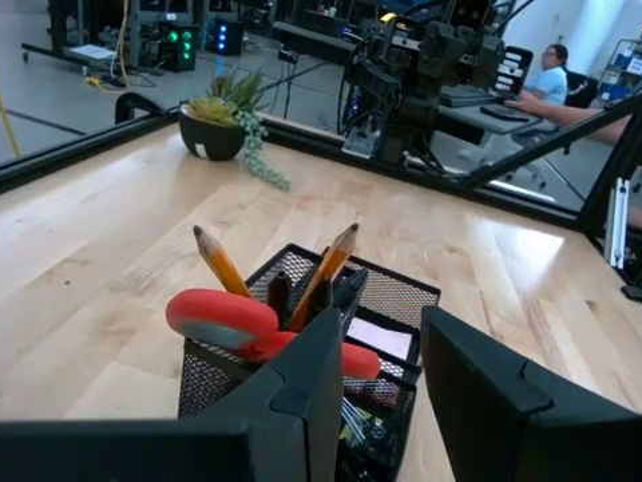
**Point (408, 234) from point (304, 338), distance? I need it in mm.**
471

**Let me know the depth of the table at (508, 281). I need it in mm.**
494

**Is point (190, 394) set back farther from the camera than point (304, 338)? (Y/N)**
Y.

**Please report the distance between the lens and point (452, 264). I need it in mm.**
502

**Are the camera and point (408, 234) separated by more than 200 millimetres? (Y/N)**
Y.

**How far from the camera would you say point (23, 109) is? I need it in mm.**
2796

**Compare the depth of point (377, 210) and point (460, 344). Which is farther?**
point (377, 210)

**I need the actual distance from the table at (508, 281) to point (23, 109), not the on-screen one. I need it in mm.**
3236

